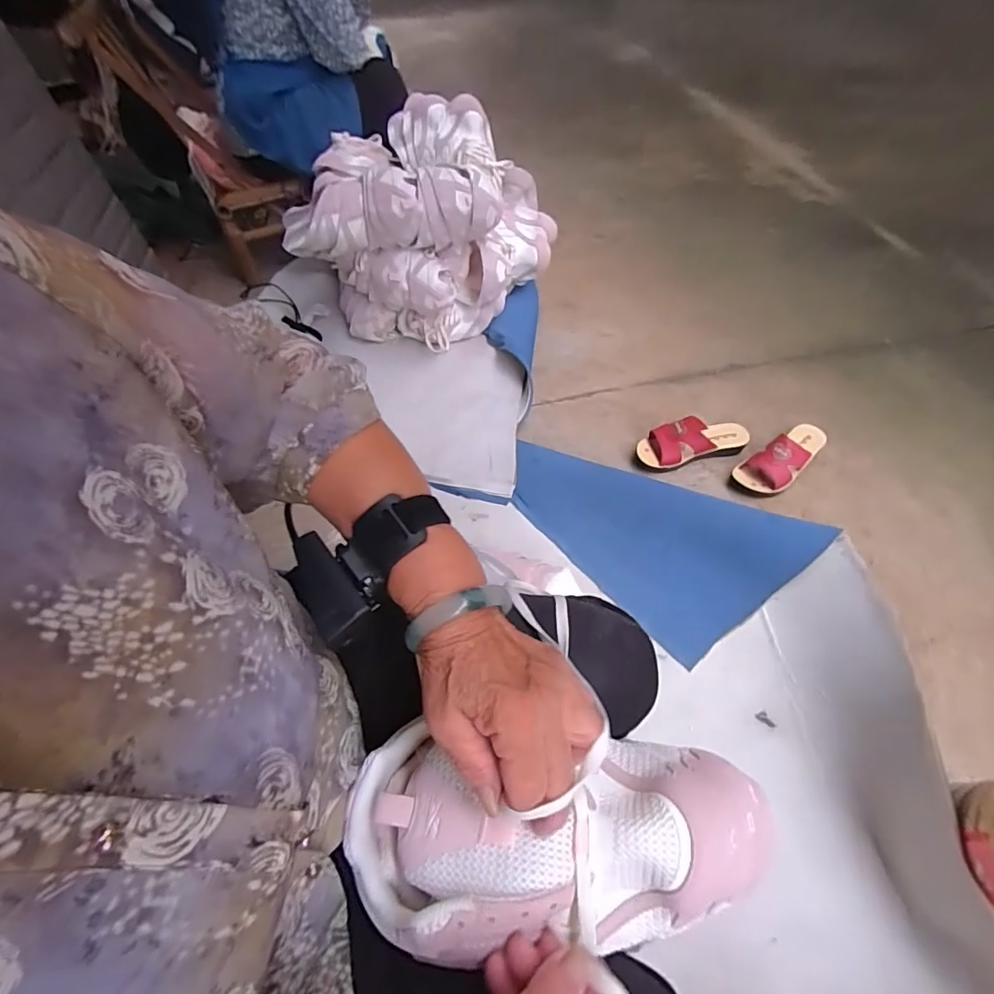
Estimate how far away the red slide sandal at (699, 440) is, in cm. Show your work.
Opposite edges: (634, 459), (747, 430)
Physical size ≈ 23.2 cm
Size in pixels = sqrt((747 - 634)^2 + (459 - 430)^2) = 117 px
Focal length ≈ 510 px
Distance from the camera = focal length * physical size / size in pixels = 510 * 23.2 / 117 = 101.1 cm
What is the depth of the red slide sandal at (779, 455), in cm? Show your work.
Opposite edges: (739, 488), (822, 429)
Physical size ≈ 19.7 cm
Size in pixels = sqrt((822 - 739)^2 + (488 - 429)^2) = 102 px
Distance from the camera = focal length * physical size / size in pixels = 510 * 19.7 / 102 = 98.5 cm
